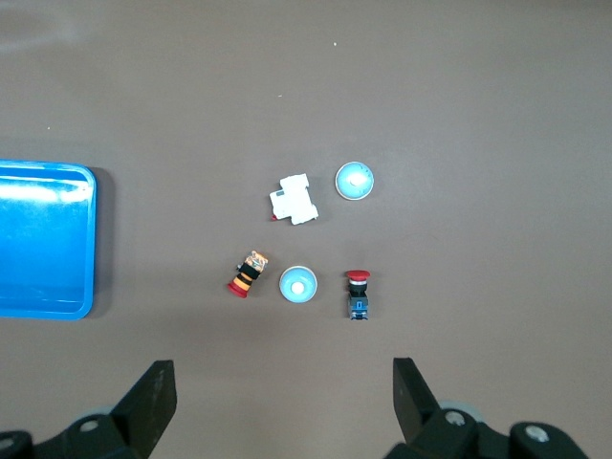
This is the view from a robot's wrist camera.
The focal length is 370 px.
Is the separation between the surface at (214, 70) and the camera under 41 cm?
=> nope
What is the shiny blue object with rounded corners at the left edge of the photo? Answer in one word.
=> Tray
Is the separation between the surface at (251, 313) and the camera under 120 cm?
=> yep
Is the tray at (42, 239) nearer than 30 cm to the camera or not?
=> nope
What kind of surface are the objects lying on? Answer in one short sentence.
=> They are lying on a plain, smooth grey-brown surface.
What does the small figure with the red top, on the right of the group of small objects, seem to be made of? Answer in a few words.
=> Hard plastic
